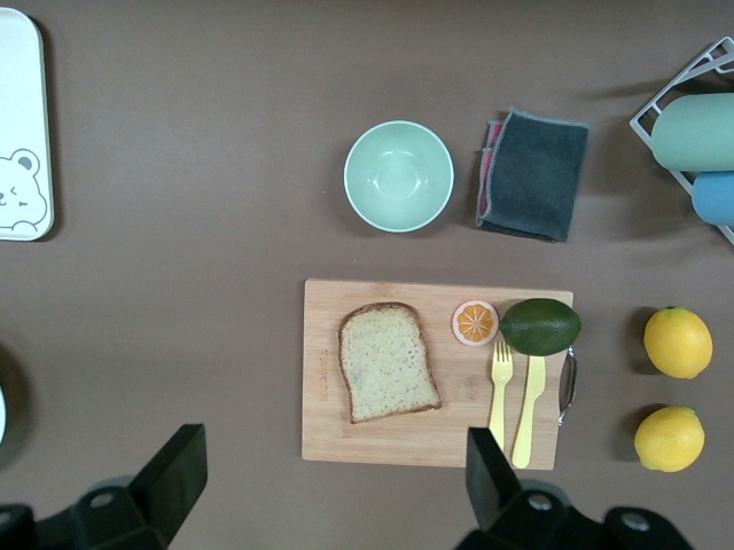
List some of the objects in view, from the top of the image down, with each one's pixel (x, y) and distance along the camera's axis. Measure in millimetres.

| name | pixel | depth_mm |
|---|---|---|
| folded dark cloth | [530, 170] | 513 |
| mint green bowl | [398, 174] | 521 |
| white bear tray | [26, 210] | 546 |
| orange slice | [474, 322] | 540 |
| green avocado | [535, 327] | 488 |
| yellow lemon | [676, 339] | 506 |
| yellow fork | [501, 369] | 544 |
| wooden cutting board | [461, 371] | 554 |
| bread slice | [387, 371] | 555 |
| yellow knife | [536, 379] | 551 |
| yellow lemon | [670, 439] | 522 |

